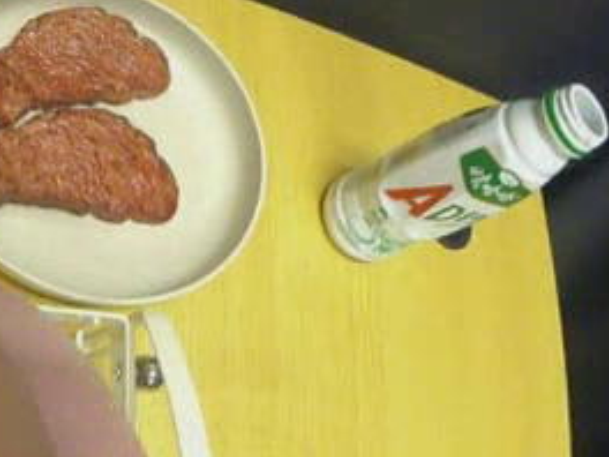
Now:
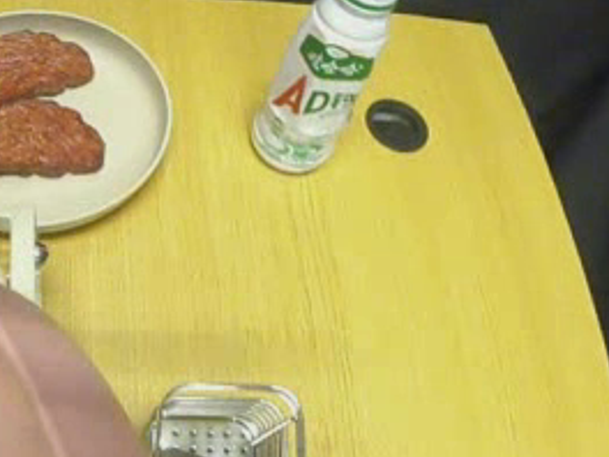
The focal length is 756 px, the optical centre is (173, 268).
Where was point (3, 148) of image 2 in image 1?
[60, 174]
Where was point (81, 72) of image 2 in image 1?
[156, 82]
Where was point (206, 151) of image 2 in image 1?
[277, 217]
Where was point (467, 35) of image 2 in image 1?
hidden
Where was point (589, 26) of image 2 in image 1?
hidden
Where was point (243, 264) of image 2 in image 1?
[297, 356]
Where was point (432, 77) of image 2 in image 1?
hidden
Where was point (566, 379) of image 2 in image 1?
out of view
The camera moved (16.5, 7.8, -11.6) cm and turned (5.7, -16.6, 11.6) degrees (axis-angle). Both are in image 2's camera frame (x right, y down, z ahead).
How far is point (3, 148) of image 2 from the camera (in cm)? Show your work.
In image 1: (60, 174)
Lens distortion: too large to triangulate
Estimated depth ~ 50.8 cm
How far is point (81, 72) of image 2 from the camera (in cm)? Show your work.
In image 1: (156, 82)
Lens distortion: too large to triangulate
Estimated depth ~ 55.8 cm
